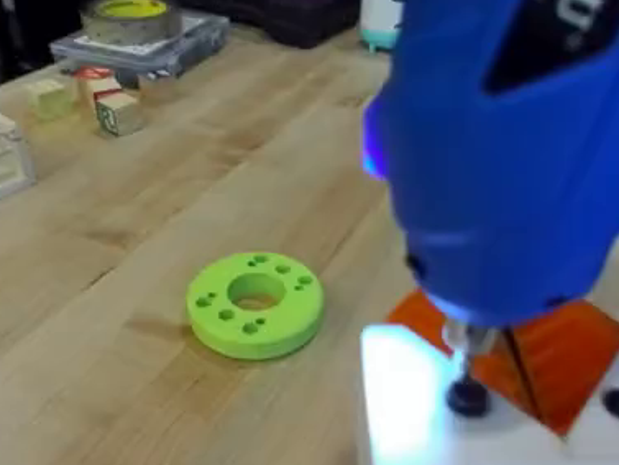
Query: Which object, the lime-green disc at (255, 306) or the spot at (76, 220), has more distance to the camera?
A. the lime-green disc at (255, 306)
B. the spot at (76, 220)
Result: B
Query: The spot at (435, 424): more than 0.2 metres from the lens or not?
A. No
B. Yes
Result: A
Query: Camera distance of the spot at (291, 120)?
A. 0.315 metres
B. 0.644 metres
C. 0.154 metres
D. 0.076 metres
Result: B
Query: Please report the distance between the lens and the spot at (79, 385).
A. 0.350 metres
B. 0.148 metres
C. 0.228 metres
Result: A
